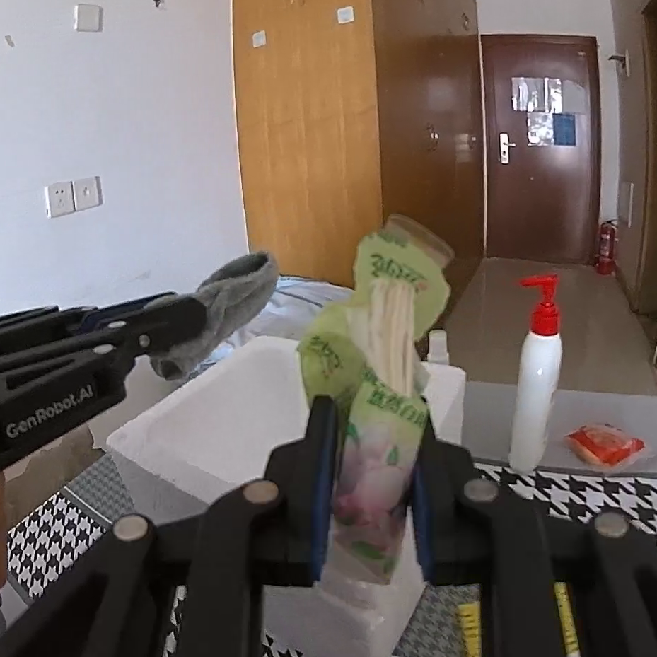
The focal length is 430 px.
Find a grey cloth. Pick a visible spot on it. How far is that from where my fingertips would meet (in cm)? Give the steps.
Where the fingertips would meet: pixel (372, 416), depth ≈ 12.9 cm
Grey cloth: pixel (240, 289), depth ≈ 19.6 cm
Forward = object depth − fingertip depth = 19.6 − 12.9 = 6.7 cm
Right of the fingertips ≈ -6.1 cm
Down from the fingertips ≈ -4.0 cm
Total distance = √(forward² + right² + down²) = √(6.7² + (-6.1)² + (-4.0)²) = 9.9 cm
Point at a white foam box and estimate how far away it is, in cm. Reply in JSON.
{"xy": [208, 439], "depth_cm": 28.5}
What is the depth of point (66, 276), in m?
0.966
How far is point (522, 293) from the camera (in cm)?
298.1
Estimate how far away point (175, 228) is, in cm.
132.9
